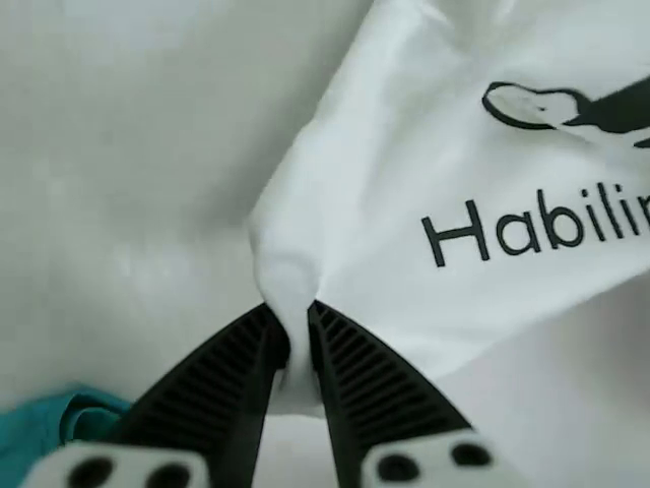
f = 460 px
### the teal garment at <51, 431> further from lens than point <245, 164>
Yep

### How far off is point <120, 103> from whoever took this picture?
It's roughly 16.6 cm from the lens.

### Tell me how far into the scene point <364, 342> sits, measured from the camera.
About 11.2 cm from the camera.

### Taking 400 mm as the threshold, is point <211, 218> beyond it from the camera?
Nope

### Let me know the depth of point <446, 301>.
About 18.0 cm from the camera.

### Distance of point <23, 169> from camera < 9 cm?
Nope

